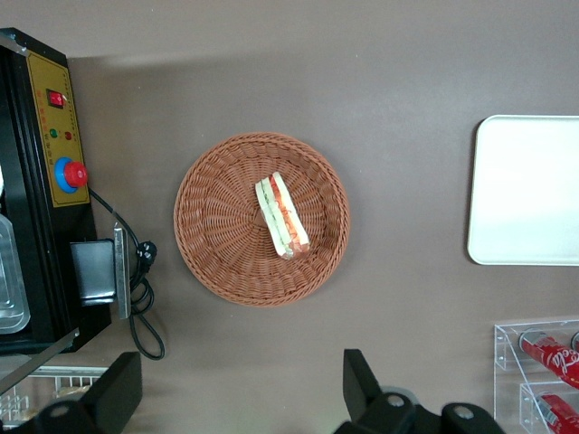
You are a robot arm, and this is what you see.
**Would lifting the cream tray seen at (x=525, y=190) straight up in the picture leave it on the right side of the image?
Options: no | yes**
yes

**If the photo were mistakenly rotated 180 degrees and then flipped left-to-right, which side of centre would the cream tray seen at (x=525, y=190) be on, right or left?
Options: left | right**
right

